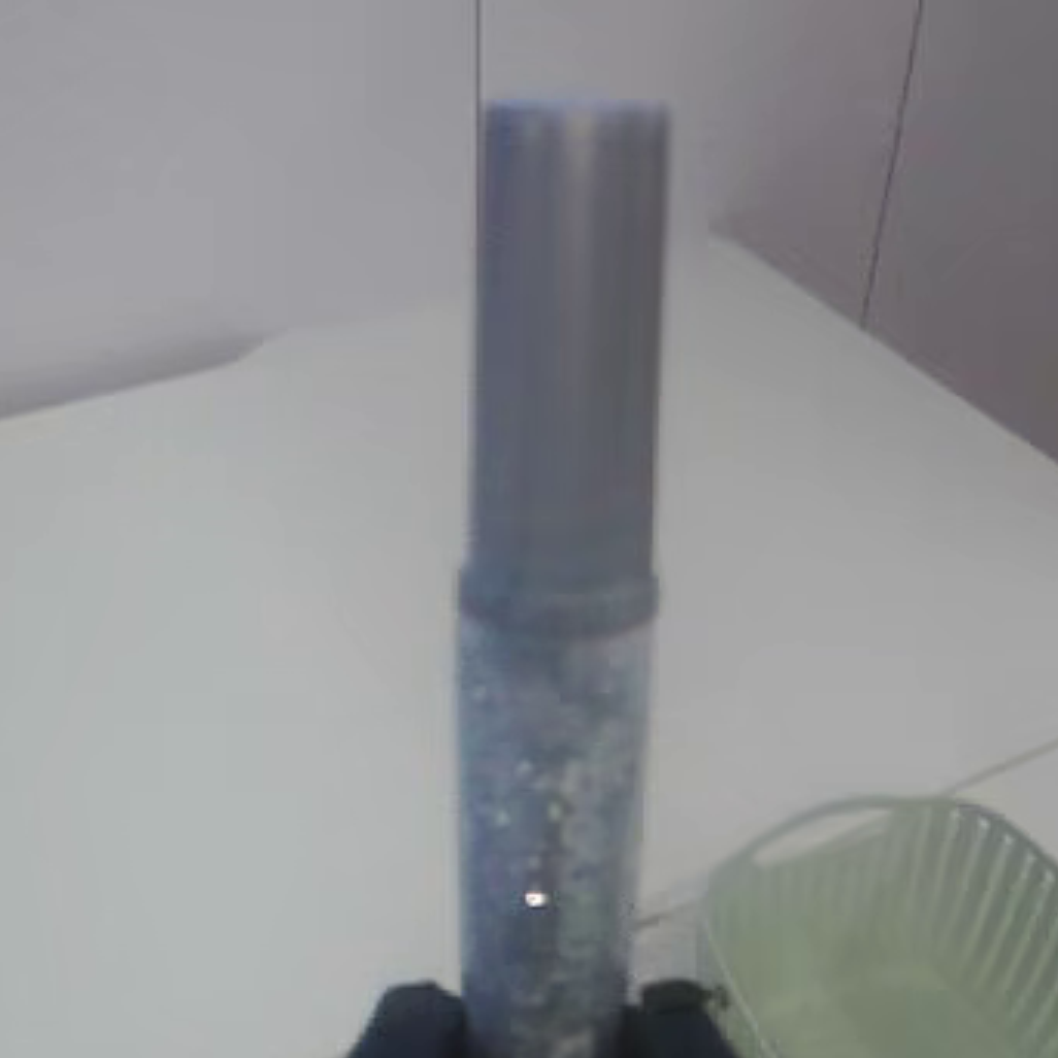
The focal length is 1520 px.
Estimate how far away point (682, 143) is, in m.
1.18
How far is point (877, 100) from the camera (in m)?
1.24
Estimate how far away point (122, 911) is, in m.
0.71
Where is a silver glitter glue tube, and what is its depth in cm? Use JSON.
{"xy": [576, 171], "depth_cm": 8.8}
